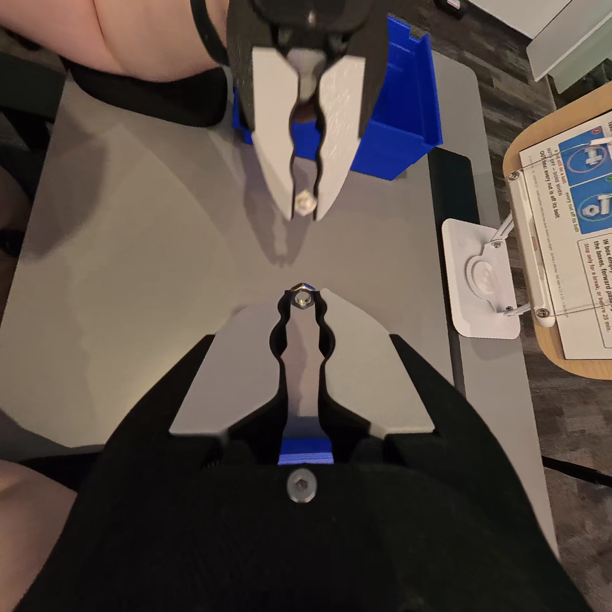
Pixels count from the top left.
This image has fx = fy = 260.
In this image, which is closer: pixel (495,304) or pixel (609,416)? Reply in plain English.
Pixel (495,304) is closest.

In this image, which is closer: pixel (560,80) or pixel (92,127)? Reply in plain English.
Pixel (92,127) is closest.

In this image, which is closer: pixel (24,222) or pixel (156,66)? Reply in plain English.
Pixel (156,66) is closest.

Guess how far pixel (339,231) is from the lens. Reply in plain English.
0.409 metres from the camera.

Distance between pixel (495,304) and pixel (92,127) please
Reply in plain English.
Looks like 0.678 metres.

How far from pixel (560,80) is pixel (609,416)? Reply in plain English.
approx 2.978 metres

